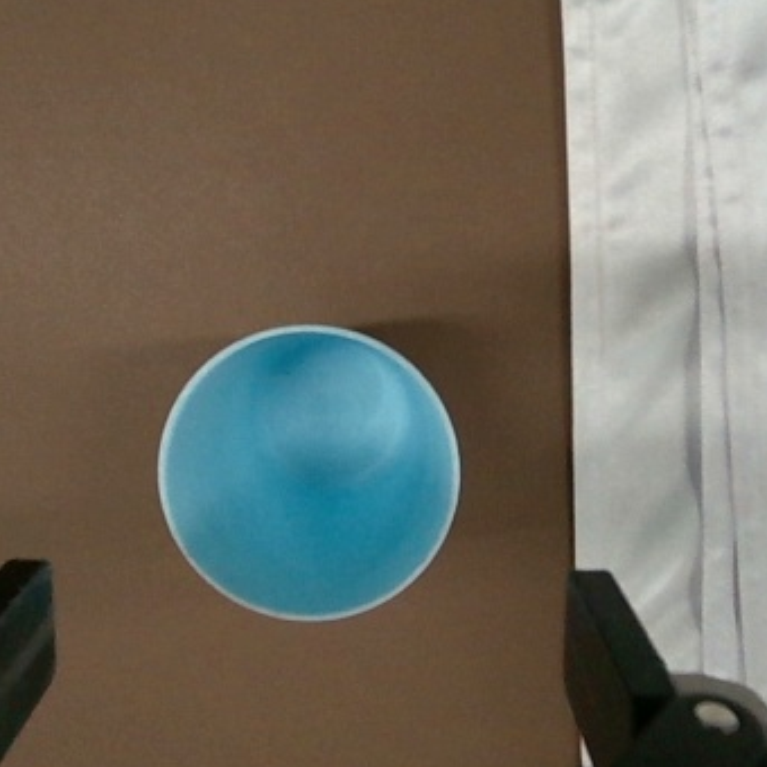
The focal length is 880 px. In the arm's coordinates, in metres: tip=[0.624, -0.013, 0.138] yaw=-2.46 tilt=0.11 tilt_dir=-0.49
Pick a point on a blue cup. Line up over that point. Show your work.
Blue cup: pixel (310, 447)
Going straight down, the gripper lands at: (353, 461)
Offset right in the picture ~ -0.015 m
Offset up in the picture ~ 0.005 m
Picture right, in the arm's axes = (cos(yaw), sin(yaw)) = (cos(-2.46), sin(-2.46)) = (-0.777, -0.630)
Picture up, in the arm's axes = (-sin(yaw), cos(yaw)) = (0.630, -0.777)
Move = offset right * picture right + offset up * picture up = -0.015 * (-0.777, -0.630) + 0.005 * (0.630, -0.777) = (0.015, 0.006) m
New position = tip + move = (0.624, -0.013) + (0.015, 0.006) = (0.639, -0.007) m
Distance to move = sqrt(0.015**2 + 0.006**2) = 0.016 m
Already lined up (within 0.02 m)? 0.016 < 0.02, so yes
